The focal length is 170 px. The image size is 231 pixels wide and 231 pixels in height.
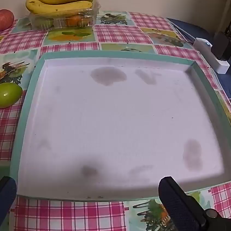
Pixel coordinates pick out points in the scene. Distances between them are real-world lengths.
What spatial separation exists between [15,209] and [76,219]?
72mm

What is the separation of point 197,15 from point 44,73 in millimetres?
623

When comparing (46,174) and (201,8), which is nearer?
(46,174)

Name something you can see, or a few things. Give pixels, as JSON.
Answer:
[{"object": "clear plastic box", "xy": [64, 18]}]

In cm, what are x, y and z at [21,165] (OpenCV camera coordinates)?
(-10.7, 5.7, 16.5)

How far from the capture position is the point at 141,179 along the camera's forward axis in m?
0.18

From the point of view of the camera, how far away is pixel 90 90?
10.04 inches

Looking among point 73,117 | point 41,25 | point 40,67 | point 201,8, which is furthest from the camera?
point 201,8

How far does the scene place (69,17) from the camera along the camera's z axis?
35.7cm

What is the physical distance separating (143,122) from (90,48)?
0.635 feet

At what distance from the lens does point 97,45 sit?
12.92 inches

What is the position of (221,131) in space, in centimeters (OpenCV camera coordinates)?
(17.6, 2.1, 23.5)

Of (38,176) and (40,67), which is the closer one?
(38,176)

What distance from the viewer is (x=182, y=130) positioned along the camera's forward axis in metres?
0.23

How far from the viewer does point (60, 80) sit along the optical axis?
0.859ft

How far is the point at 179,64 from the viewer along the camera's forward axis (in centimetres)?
30.9

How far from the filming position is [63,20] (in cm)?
35.9

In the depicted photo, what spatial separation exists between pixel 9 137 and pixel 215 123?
1.050 feet
